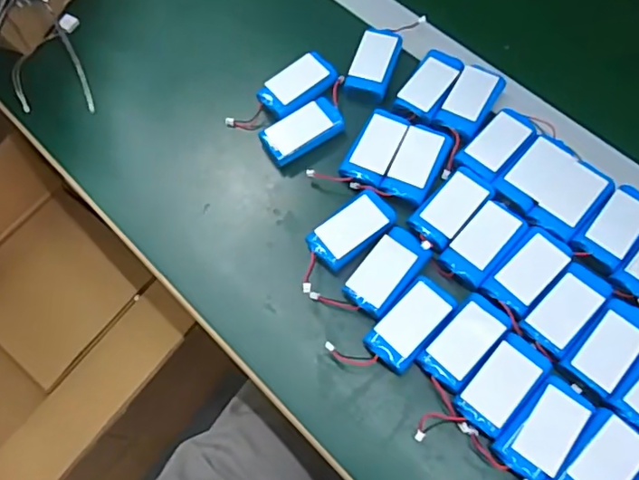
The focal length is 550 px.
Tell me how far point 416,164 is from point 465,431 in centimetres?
20.3

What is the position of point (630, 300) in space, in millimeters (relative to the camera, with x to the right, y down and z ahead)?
(222, 43, 392)

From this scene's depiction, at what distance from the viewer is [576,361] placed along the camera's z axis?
0.376m

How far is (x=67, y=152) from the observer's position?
0.488 metres

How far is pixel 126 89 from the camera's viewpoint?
1.658ft

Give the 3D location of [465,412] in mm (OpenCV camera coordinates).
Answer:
(100, 117, 374)

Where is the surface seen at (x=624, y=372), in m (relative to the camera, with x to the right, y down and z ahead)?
(0.205, 0.089, 0.370)

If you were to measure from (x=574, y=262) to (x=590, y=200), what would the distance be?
5.1cm

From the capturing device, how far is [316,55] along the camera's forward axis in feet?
1.595

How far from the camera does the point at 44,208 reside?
731 mm

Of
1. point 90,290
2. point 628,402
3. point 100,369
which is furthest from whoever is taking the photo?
point 90,290

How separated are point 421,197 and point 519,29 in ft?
1.635

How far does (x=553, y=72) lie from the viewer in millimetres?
804

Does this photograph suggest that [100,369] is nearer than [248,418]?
No

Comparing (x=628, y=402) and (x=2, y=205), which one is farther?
(x=2, y=205)

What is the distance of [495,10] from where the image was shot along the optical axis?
0.806m

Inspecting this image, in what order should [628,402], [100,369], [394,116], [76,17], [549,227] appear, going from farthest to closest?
[100,369] → [76,17] → [394,116] → [549,227] → [628,402]

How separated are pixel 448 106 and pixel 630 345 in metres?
0.228

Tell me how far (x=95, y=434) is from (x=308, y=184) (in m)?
0.355

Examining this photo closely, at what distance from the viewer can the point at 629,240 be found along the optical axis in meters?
0.401

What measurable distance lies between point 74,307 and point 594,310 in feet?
1.931

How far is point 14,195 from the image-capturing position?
706mm

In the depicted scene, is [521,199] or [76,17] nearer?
[521,199]
